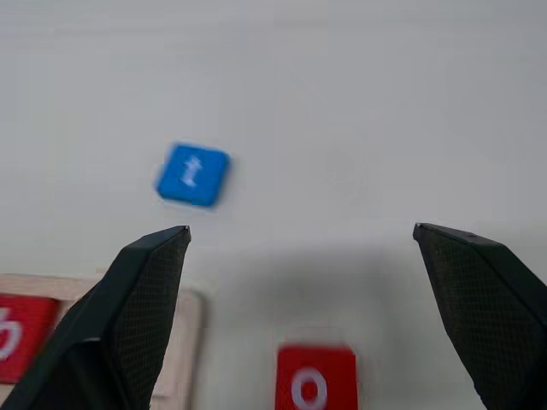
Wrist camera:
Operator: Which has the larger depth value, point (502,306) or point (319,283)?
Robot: point (319,283)
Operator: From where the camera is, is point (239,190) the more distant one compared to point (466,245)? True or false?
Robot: true
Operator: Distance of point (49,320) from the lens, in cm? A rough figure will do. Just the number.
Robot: 13
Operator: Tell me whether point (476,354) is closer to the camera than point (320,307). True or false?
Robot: true
